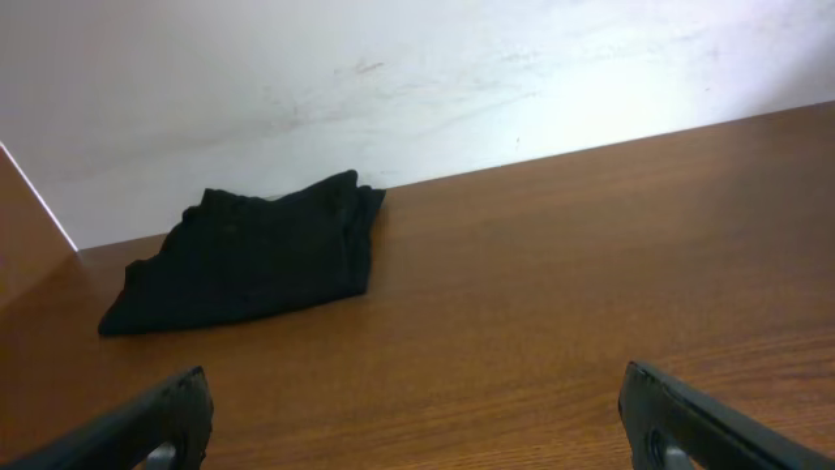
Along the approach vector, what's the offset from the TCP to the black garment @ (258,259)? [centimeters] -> About 35.2 cm
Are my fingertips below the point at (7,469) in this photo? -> No
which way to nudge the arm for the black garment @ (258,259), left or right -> Left
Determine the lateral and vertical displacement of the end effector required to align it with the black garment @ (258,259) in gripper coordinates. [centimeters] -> Left 18.3 cm, down 16.3 cm
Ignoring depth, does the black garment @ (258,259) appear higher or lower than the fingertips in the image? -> Higher
